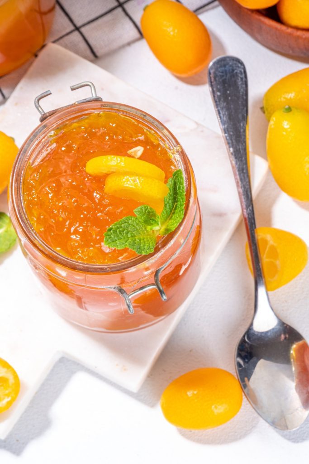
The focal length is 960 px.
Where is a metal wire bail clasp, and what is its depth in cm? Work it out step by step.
Pixel: (72, 88)
Endpoints: (36, 108), (95, 90)
Size in the image = sqrt((95 - 36)^2 + (108 - 90)^2) = 62 px
True size: about 2.4 cm
Depth = focal length * true size / size in the image = 960 * 2.4 / 62 = 37.2 cm
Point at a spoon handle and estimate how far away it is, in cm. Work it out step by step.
Pixel: (237, 141)
Endpoints: (225, 56), (256, 303)
Size in the image = sqrt((256 - 225)^2 + (303 - 56)^2) = 249 px
True size: about 10.9 cm
Depth = focal length * true size / size in the image = 960 * 10.9 / 249 = 42.0 cm
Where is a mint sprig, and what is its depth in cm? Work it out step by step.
Pixel: (149, 221)
Endpoints: (111, 247), (185, 191)
Size in the image = sqrt((185 - 111)^2 + (247 - 191)^2) = 93 px
True size: about 3.3 cm
Depth = focal length * true size / size in the image = 960 * 3.3 / 93 = 34.1 cm
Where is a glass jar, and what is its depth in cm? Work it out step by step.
Pixel: (115, 281)
Endpoints: (46, 94), (144, 326)
Size in the image = sqrt((144 - 46)^2 + (326 - 94)^2) = 252 px
True size: about 9.5 cm
Depth = focal length * true size / size in the image = 960 * 9.5 / 252 = 36.2 cm
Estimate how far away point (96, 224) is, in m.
0.351
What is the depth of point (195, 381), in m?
0.399
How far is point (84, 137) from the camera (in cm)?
36.7
